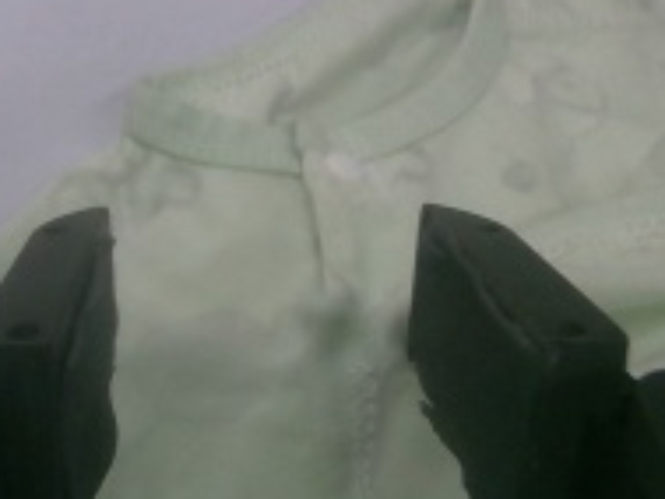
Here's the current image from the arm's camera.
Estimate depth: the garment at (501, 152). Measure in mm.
Roughly 180 millimeters
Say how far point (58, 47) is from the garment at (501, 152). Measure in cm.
Roughly 10.6 centimeters
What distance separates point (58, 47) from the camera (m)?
Roughly 0.174 meters
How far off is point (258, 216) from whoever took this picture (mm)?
Roughly 156 millimeters
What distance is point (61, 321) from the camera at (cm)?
Roughly 7.4 centimeters
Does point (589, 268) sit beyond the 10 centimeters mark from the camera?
Yes
